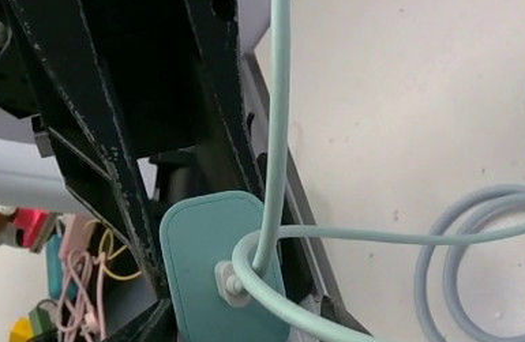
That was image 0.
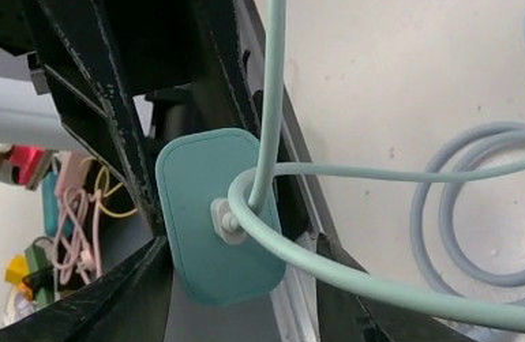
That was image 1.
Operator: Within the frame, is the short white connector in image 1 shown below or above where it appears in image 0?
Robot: Above.
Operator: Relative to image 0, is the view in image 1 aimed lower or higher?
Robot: Lower.
